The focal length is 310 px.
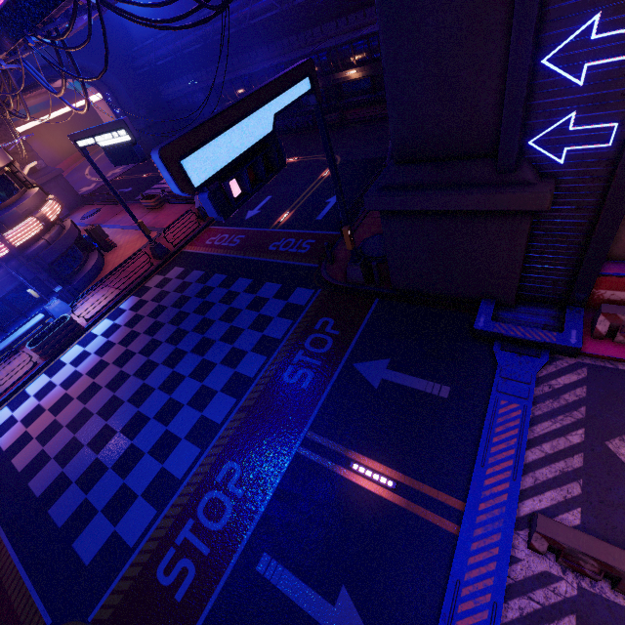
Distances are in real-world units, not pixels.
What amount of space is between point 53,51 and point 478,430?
163 ft

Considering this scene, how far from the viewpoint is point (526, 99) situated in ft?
20.2

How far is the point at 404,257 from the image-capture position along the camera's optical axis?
404 inches

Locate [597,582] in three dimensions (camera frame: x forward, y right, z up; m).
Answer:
(5.49, 5.00, -4.74)

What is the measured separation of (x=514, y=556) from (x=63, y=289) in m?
23.3

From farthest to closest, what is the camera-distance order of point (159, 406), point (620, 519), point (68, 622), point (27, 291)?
point (27, 291) → point (159, 406) → point (68, 622) → point (620, 519)

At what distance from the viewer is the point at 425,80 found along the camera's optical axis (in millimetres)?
6961

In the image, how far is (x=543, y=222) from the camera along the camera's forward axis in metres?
7.80

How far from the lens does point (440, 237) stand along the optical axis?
910cm

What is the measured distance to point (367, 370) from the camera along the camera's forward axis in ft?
32.2

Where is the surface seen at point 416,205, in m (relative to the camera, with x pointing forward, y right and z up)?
(8.45, 2.81, 2.89)

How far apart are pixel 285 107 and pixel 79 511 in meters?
12.7

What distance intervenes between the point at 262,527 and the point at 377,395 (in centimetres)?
447

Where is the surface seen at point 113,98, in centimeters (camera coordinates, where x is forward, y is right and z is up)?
(3991, -2538, 2737)

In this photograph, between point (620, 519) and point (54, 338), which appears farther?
point (54, 338)

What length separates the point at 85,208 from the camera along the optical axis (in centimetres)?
3450

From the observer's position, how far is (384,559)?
6.55 metres

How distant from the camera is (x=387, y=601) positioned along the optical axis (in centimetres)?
610

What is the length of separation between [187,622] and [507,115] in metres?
12.8

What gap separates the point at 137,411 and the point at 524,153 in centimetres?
1406

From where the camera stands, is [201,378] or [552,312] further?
[201,378]

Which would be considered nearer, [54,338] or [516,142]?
[516,142]

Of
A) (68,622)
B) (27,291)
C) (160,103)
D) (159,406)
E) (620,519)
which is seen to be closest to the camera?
(620,519)
